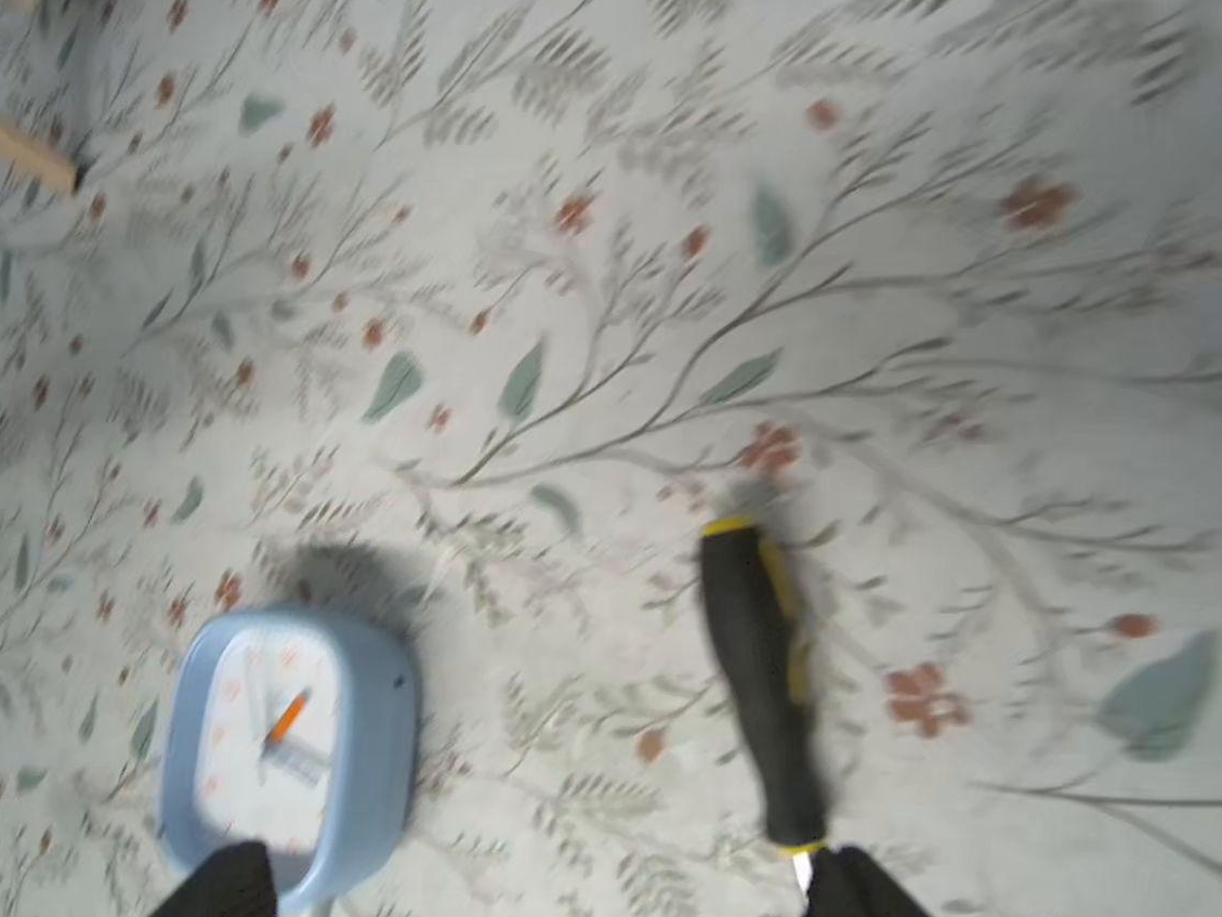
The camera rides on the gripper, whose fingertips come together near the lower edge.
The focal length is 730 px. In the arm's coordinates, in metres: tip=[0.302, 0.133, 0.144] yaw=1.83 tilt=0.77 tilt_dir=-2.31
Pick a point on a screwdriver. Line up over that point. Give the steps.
Screwdriver: at (763, 691)
Going straight down, the gripper lands at: (753, 738)
Error right in the picture ~ 0.004 m
Error up in the picture ~ 0.012 m
Picture right, in the arm's axes = (cos(yaw), sin(yaw)) = (cos(1.83), sin(1.83)) = (-0.256, 0.967)
Picture up, in the arm's axes = (-sin(yaw), cos(yaw)) = (-0.967, -0.256)
Move = error right * picture right + error up * picture up = 0.004 * (-0.256, 0.967) + 0.012 * (-0.967, -0.256) = (-0.013, 0.001) m
Goal = tip + move = (0.302, 0.133) + (-0.013, 0.001) = (0.289, 0.134) m
Length of the move = sqrt((-0.013)**2 + 0.001**2) = 0.013 m
Lined up before moving (within 0.02 m)? 0.013 < 0.02, so yes
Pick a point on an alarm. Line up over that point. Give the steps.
Alarm: at (287, 734)
Going straight down, the gripper lands at: (753, 738)
Error right in the picture ~ -0.179 m
Error up in the picture ~ -0.013 m
Picture right, in the arm's axes = (cos(yaw), sin(yaw)) = (cos(1.83), sin(1.83)) = (-0.256, 0.967)
Picture up, in the arm's axes = (-sin(yaw), cos(yaw)) = (-0.967, -0.256)
Move = error right * picture right + error up * picture up = -0.179 * (-0.256, 0.967) + (-0.013) * (-0.967, -0.256) = (0.058, -0.170) m
Goal = tip + move = (0.302, 0.133) + (0.058, -0.170) = (0.360, -0.037) m
Length of the move = sqrt(0.058**2 + (-0.170)**2) = 0.180 m
Lined up before moving (within 0.02 m)? 0.180 >= 0.02, so no
